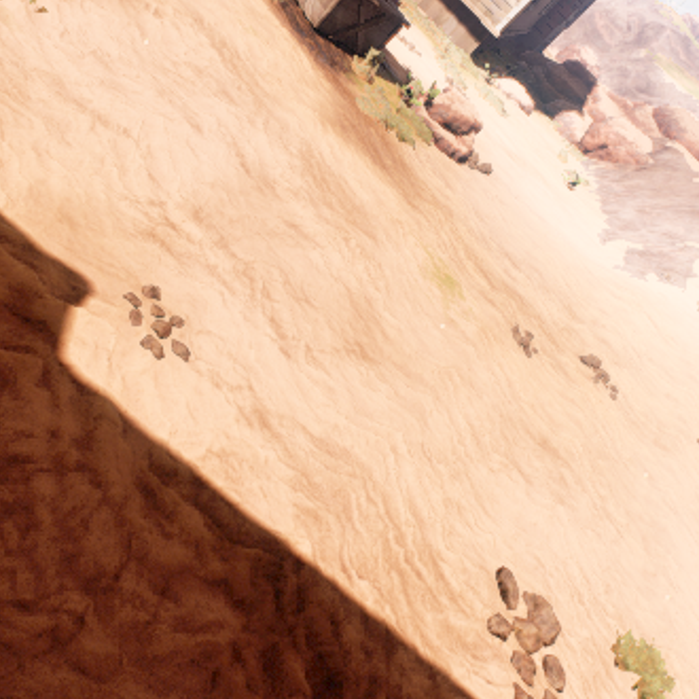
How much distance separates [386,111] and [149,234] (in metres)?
6.03

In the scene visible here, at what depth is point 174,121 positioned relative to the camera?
4.87 meters

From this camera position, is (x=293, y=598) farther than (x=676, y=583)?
No

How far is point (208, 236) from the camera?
431 centimetres

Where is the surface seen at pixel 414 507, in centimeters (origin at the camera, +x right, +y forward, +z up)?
(39, 434, -95)

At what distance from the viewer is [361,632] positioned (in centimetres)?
337

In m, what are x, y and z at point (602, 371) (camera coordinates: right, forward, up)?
(3.20, 8.90, -0.23)

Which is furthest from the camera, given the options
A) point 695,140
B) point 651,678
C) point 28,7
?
point 695,140

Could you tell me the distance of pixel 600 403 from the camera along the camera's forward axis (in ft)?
27.6

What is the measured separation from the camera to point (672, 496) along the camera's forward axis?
8.23m

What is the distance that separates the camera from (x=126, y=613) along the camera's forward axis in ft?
8.45

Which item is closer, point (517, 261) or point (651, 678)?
point (651, 678)

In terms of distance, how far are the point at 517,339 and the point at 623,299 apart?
464cm

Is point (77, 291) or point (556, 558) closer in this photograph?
point (77, 291)

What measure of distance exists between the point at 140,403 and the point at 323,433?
123 cm

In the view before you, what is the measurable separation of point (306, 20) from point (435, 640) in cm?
835

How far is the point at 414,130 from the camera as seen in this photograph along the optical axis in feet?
32.0

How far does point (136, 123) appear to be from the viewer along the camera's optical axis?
4.46m

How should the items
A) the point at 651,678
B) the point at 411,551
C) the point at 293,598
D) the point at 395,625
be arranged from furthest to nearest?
the point at 651,678 > the point at 411,551 > the point at 395,625 > the point at 293,598

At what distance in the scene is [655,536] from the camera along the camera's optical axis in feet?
23.5

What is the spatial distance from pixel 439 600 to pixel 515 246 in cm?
689

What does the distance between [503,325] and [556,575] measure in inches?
123

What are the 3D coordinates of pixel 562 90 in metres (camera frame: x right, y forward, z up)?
(7.66, 24.16, 9.49)
